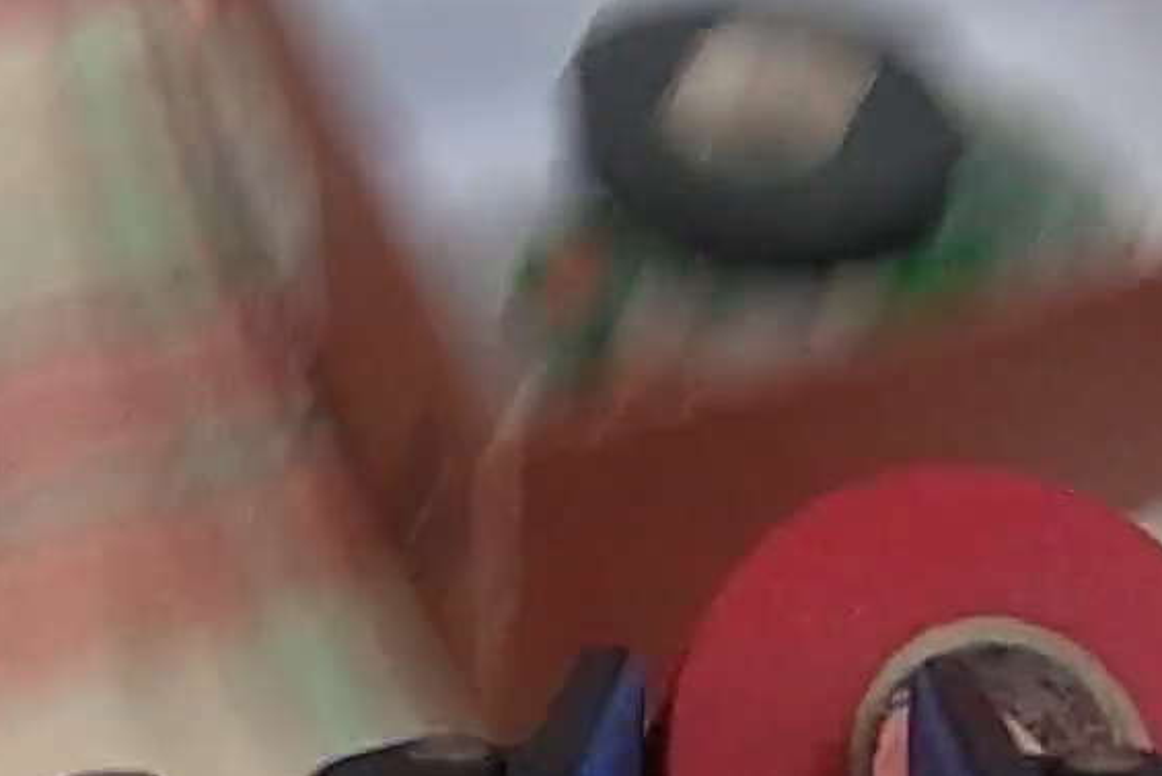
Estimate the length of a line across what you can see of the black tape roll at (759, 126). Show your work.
Real span: about 6.8 cm
Edges: (581, 131), (961, 131)
Apparent span = 961 - 581 = 380 px
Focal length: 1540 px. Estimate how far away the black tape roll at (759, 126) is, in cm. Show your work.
Distance from the camera = focal length * real span / apparent span = 1540 * 6.8 / 380 = 27.6 cm
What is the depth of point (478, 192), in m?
0.36
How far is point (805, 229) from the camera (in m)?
0.25
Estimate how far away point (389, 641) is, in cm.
27.5
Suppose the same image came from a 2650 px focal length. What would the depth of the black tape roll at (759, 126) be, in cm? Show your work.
Distance from the camera = focal length * real span / apparent span = 2650 * 6.8 / 380 = 47.4 cm
